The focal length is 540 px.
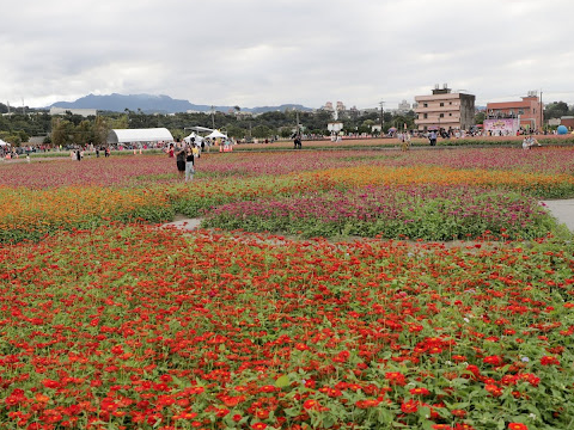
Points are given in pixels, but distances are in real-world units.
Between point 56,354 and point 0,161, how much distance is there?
4486cm

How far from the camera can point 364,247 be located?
7.31 m

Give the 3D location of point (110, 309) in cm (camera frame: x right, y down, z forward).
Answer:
(-179, 97, 535)

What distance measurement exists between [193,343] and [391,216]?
5.83m

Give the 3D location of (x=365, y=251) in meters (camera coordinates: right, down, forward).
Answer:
(1.00, 0.47, 6.91)

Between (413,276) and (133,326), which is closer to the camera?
(133,326)

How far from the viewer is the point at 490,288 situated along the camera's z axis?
5518mm

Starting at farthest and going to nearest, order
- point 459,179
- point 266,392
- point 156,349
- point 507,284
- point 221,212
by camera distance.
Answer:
point 459,179, point 221,212, point 507,284, point 156,349, point 266,392

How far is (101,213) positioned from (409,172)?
8.94 m

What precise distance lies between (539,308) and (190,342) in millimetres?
3089

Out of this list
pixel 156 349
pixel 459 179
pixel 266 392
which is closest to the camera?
pixel 266 392

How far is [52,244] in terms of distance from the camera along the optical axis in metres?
8.68

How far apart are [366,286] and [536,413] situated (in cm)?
271

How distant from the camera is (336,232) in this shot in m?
9.39

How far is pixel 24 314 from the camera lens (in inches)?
207

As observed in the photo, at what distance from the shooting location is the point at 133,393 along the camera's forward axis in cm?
369

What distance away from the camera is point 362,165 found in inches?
823

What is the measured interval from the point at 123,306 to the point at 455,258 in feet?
13.1

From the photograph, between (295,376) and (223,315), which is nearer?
(295,376)

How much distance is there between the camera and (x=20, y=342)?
182 inches

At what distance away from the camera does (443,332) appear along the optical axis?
14.1 feet

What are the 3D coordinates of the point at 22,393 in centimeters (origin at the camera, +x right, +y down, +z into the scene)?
(-180, 121, 354)

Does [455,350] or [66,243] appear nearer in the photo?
[455,350]
